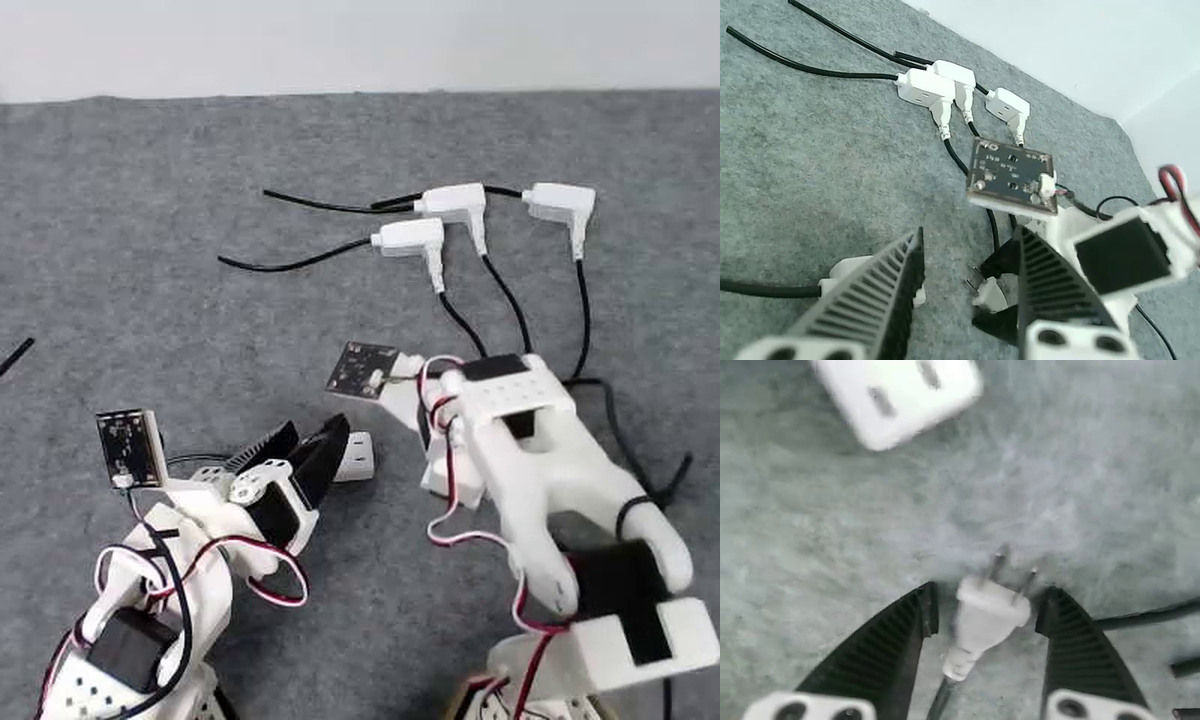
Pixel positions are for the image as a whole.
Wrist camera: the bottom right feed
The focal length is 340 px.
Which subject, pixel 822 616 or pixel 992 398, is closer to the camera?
pixel 992 398

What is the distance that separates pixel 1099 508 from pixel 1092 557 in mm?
18

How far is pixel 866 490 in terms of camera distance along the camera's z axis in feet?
0.35

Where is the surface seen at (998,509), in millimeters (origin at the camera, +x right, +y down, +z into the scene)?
(10, -10, 110)

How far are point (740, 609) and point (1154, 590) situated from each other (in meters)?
0.15

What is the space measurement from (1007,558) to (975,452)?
0.04m

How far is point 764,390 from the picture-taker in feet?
0.31

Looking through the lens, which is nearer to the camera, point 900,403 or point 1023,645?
point 900,403

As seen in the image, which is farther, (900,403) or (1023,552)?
(1023,552)

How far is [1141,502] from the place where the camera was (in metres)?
0.11

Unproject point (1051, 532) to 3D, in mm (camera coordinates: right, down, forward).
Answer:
(28, -3, 114)

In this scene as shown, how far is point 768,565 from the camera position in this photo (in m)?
0.12

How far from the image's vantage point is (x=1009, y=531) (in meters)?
0.11

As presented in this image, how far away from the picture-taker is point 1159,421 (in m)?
0.10

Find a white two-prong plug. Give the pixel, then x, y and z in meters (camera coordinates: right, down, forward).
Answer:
[988,615], at (0.007, 0.026, 0.114)

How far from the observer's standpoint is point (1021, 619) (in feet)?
0.38

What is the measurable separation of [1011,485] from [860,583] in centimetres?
6.4

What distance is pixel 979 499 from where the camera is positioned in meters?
0.11
